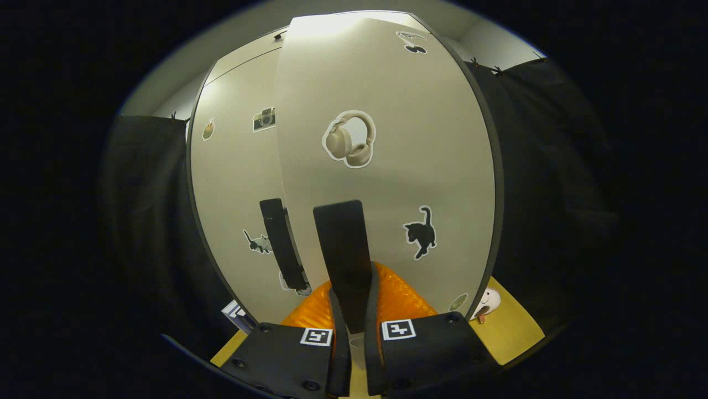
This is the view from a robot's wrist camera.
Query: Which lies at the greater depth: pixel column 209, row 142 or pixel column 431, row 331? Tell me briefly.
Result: Pixel column 209, row 142 sits farther back.
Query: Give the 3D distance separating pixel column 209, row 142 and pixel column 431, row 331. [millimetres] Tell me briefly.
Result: They're about 210 mm apart.
